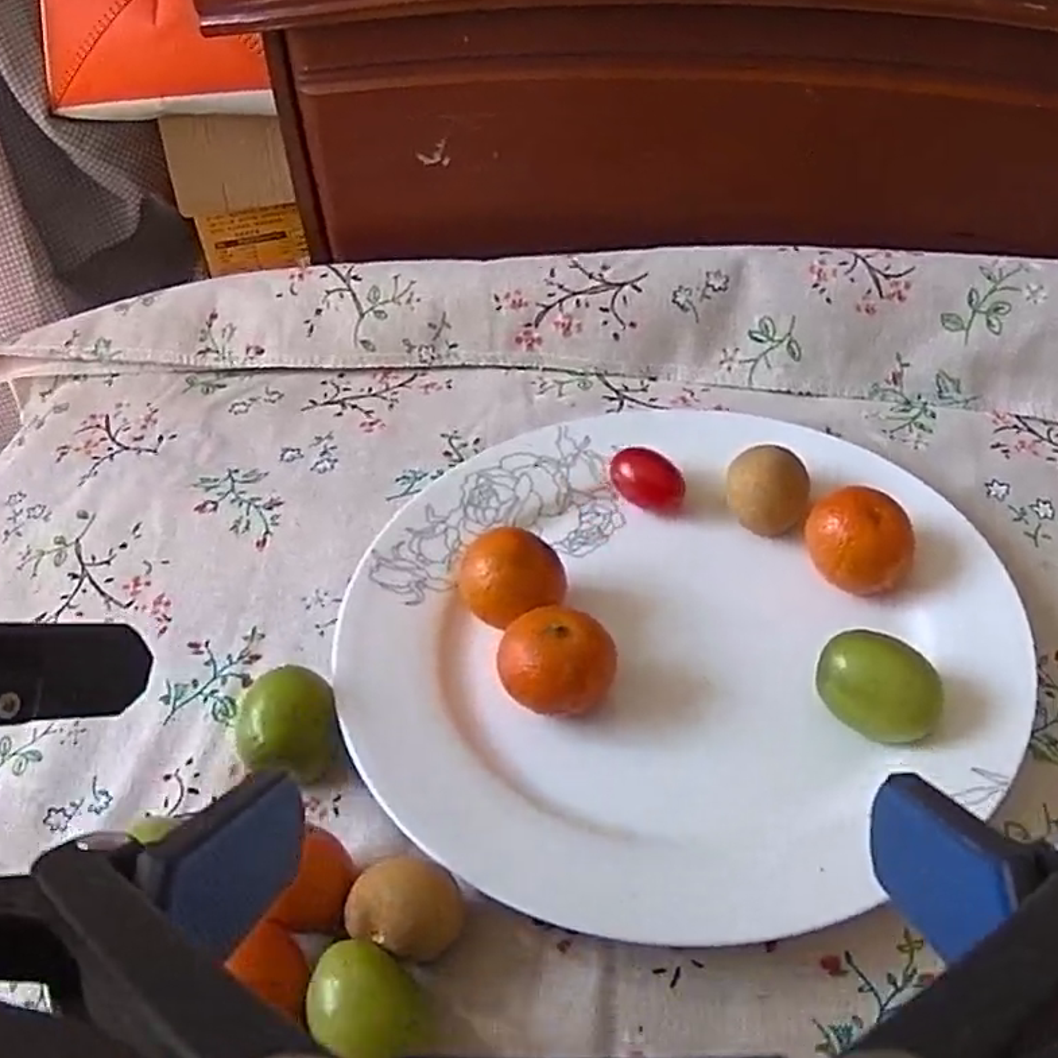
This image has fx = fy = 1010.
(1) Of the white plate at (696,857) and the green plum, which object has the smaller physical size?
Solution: the green plum
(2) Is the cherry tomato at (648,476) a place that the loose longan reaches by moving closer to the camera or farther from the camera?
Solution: farther
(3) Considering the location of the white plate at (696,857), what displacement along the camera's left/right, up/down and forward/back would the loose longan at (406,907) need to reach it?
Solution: 6.8 centimetres right / 0.6 centimetres up / 2.0 centimetres forward
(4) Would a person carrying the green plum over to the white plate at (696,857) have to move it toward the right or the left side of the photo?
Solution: left
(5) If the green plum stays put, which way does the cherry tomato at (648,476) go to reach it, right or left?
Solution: right
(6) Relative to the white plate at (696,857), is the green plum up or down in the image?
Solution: up
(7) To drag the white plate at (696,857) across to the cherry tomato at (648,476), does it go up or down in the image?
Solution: up
